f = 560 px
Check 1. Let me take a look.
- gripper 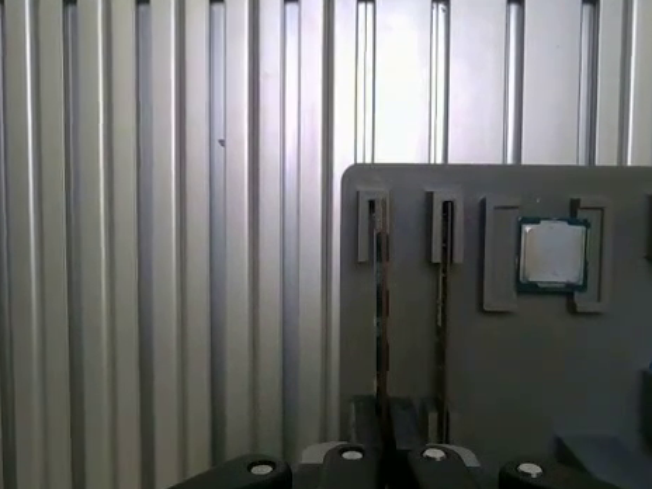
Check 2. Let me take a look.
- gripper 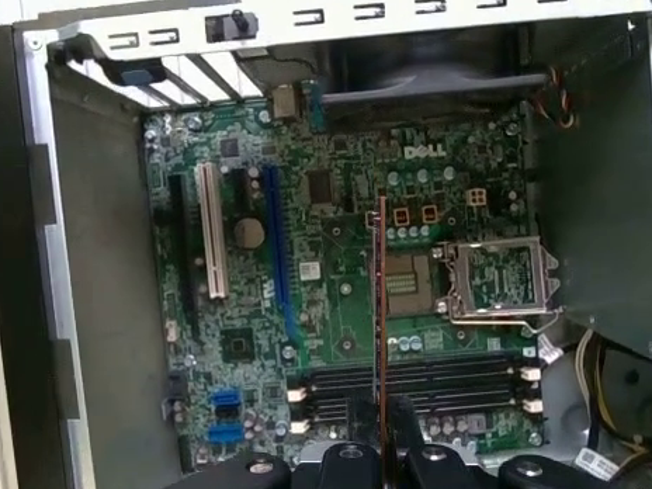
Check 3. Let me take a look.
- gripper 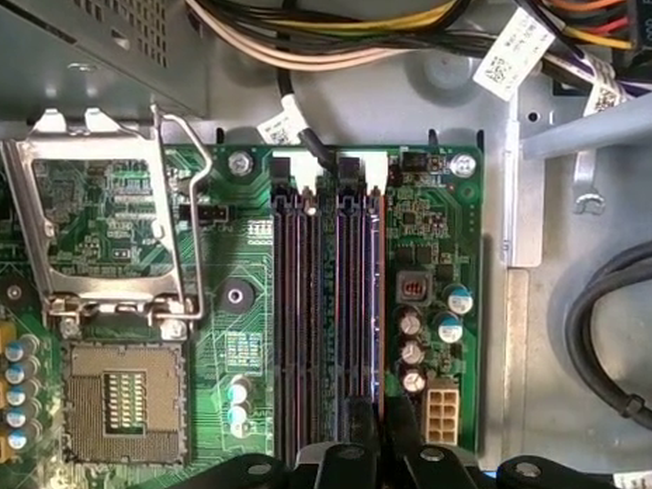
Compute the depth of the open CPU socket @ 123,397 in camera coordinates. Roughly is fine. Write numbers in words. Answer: nineteen centimetres
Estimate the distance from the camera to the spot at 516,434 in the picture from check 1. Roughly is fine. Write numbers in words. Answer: twenty-nine centimetres
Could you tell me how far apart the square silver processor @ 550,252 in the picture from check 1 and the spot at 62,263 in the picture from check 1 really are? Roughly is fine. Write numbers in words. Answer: twenty-six centimetres
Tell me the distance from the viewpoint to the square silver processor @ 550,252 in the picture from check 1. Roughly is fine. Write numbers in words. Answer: twenty-seven centimetres
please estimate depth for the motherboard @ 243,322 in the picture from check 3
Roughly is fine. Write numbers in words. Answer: nineteen centimetres
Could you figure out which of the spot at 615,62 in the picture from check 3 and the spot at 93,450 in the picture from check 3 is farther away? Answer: the spot at 93,450 in the picture from check 3
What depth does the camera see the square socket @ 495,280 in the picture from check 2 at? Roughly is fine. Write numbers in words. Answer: thirty-six centimetres
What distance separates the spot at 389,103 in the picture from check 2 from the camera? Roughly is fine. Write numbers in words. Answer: twenty-three centimetres
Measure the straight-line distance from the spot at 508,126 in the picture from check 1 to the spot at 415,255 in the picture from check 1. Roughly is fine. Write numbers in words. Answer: eight centimetres
